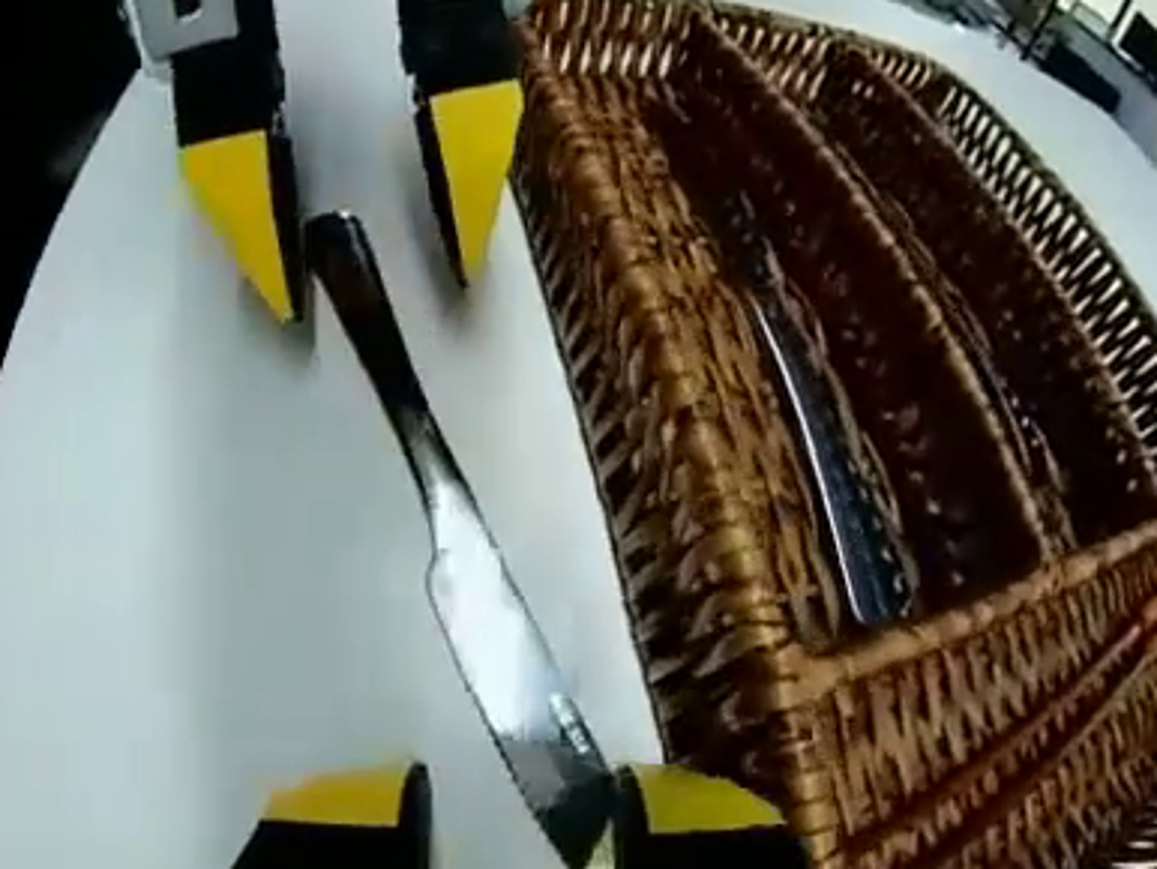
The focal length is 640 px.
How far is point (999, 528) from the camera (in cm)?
11.8
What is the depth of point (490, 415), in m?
0.160
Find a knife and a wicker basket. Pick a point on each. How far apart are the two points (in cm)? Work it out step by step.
Knife: at (499, 651), depth ≈ 13.3 cm
Wicker basket: at (1011, 759), depth ≈ 12.4 cm
Difference in the image plane ≈ 14.8 cm
Depth difference = 13.3 - 12.4 = 0.9 cm
Straight-line distance = √(difference in the image plane² + depth difference²) = √(14.8² + 0.9²) = 14.8 cm
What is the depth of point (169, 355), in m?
0.160
